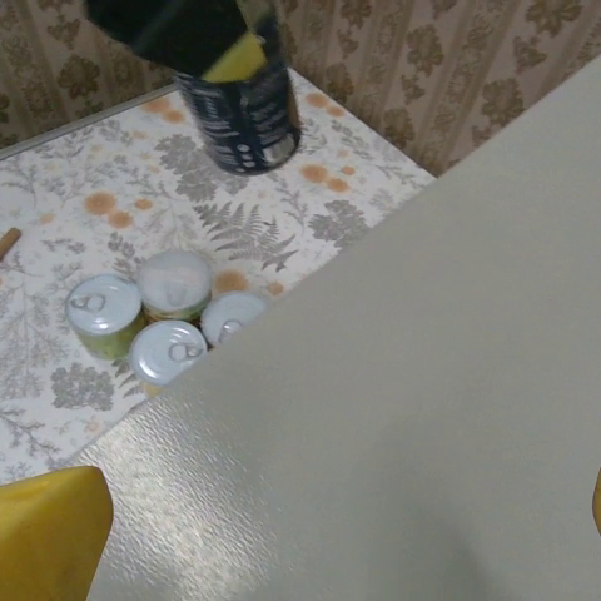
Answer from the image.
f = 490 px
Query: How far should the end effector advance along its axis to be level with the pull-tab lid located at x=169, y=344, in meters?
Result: Roughly 0.363 meters
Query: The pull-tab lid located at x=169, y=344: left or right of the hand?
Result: Left
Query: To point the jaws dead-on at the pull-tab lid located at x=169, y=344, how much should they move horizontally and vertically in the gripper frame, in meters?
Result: Left by 0.178 meters, then down by 0.180 meters
